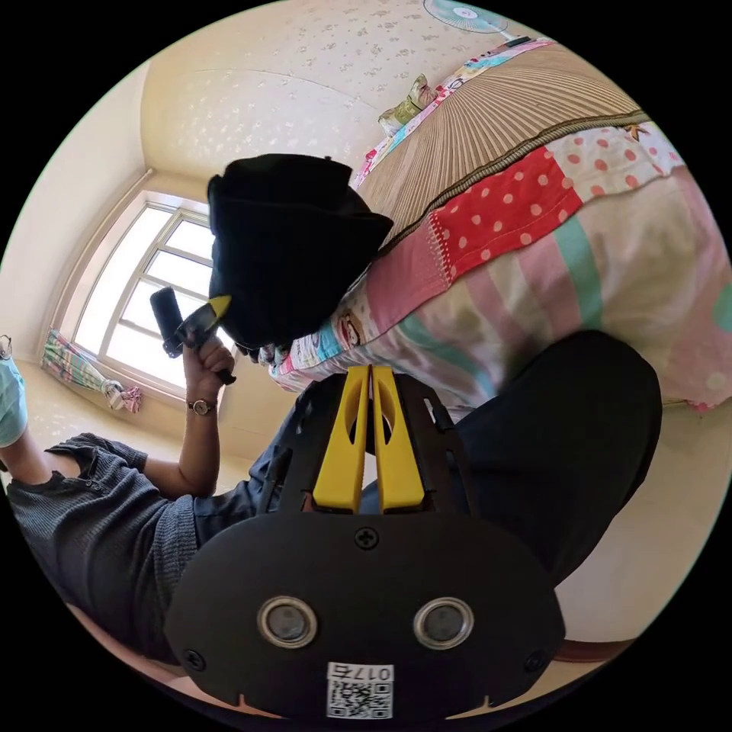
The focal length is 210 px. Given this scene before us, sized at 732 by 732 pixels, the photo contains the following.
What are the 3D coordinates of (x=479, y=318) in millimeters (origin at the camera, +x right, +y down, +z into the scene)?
(102, -50, 176)

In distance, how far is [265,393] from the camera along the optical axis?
76.80 inches

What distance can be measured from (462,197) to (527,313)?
0.120 meters

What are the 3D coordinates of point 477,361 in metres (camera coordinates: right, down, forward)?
(0.139, -0.015, 0.247)

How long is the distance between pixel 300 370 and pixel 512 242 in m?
0.660

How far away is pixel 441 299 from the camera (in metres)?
0.190

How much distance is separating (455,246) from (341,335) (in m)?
0.258

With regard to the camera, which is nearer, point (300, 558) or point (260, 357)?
point (300, 558)

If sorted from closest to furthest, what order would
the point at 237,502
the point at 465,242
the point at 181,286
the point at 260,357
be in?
the point at 465,242 < the point at 237,502 < the point at 260,357 < the point at 181,286

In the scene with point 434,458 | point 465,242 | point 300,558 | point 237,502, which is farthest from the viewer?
point 237,502

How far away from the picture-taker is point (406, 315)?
233 mm

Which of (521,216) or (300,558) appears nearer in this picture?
(300,558)

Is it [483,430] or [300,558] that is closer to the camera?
[300,558]

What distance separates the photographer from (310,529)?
0.149 ft

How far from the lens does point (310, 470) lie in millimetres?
66

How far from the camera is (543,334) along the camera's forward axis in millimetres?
154

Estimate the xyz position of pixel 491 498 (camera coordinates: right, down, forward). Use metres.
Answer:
(0.084, 0.084, 0.116)

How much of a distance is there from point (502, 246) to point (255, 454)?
2.291 meters

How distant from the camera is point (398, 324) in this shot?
25.0 centimetres

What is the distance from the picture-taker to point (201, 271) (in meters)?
1.793

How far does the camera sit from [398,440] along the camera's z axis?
77 millimetres

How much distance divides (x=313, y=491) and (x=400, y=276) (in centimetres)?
23.1

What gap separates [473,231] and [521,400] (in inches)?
5.68
